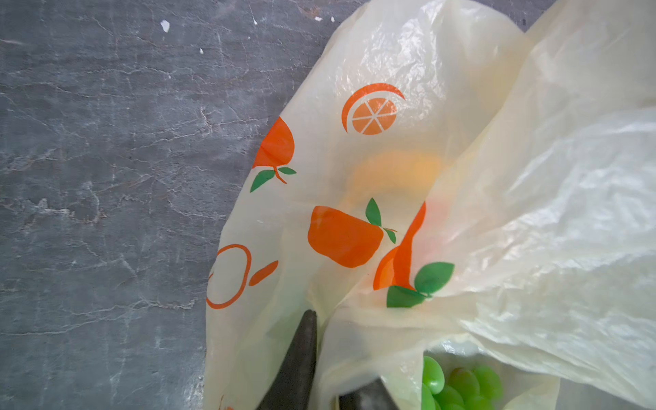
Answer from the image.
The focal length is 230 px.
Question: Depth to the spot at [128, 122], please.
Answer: ~16.6 centimeters

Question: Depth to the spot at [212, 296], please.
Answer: ~14.7 centimeters

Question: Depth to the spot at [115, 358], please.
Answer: ~13.7 centimeters

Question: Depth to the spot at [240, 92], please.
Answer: ~18.7 centimeters

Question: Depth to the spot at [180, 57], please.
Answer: ~18.3 centimeters

